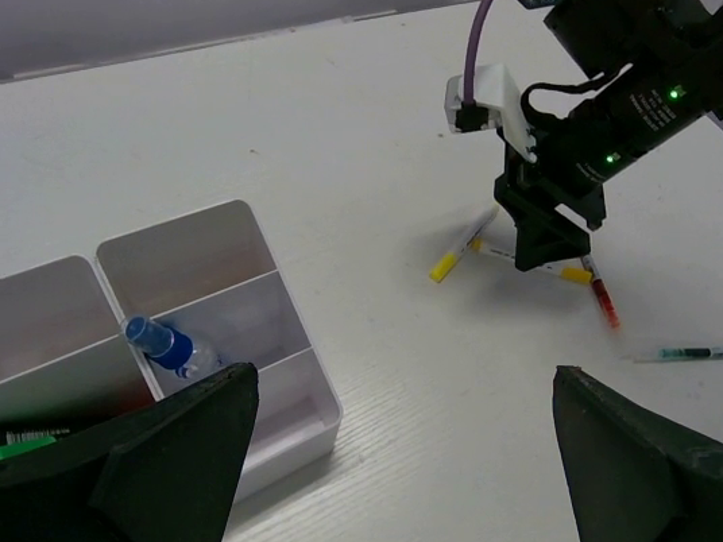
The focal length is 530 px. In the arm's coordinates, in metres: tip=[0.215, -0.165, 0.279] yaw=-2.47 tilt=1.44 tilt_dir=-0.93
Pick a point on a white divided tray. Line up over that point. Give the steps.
White divided tray: at (190, 236)
Where the gripper would land: (333, 535)
Offset right in the picture ~ -0.113 m
Offset up in the picture ~ 0.156 m
Picture right, in the arm's axes = (cos(yaw), sin(yaw)) = (cos(-2.47), sin(-2.47)) = (-0.783, -0.622)
Picture up, in the arm's axes = (-sin(yaw), cos(yaw)) = (0.622, -0.783)
Move = offset right * picture right + offset up * picture up = -0.113 * (-0.783, -0.622) + 0.156 * (0.622, -0.783) = (0.186, -0.052) m
New position = tip + move = (0.215, -0.165) + (0.186, -0.052) = (0.401, -0.217) m
Distance to move = sqrt(0.186**2 + (-0.052)**2) = 0.193 m
Lined up before the move (within 0.02 m)? 0.193 >= 0.02, so no
